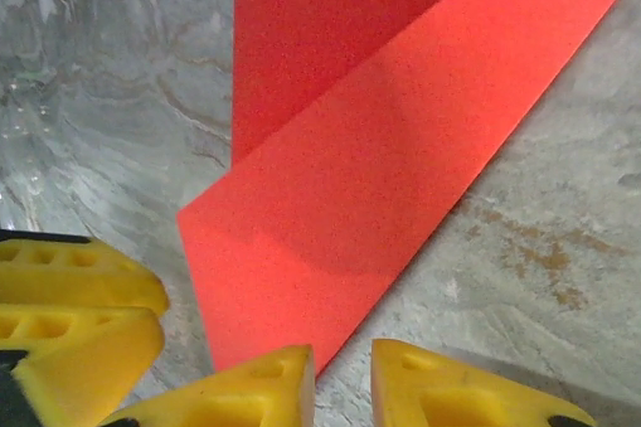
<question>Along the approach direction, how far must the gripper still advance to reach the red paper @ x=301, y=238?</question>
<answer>about 2.9 cm</answer>
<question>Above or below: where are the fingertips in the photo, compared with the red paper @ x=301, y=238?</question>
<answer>below</answer>
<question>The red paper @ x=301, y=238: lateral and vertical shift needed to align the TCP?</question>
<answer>left 0.9 cm, then up 1.0 cm</answer>
